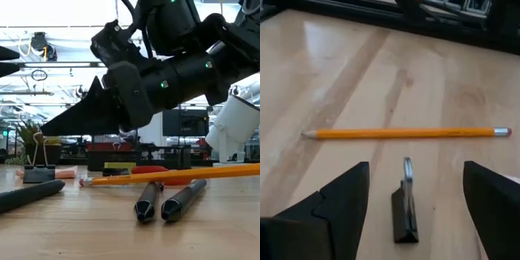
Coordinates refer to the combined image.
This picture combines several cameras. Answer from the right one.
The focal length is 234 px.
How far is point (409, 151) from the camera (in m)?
0.192
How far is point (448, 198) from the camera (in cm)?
16.5
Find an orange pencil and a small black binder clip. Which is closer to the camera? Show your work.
Orange pencil: pixel (406, 133), depth ~ 20.3 cm
Small black binder clip: pixel (405, 206), depth ~ 14.5 cm
Depths: 14.5 < 20.3
Closer: small black binder clip
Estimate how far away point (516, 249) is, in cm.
6.7
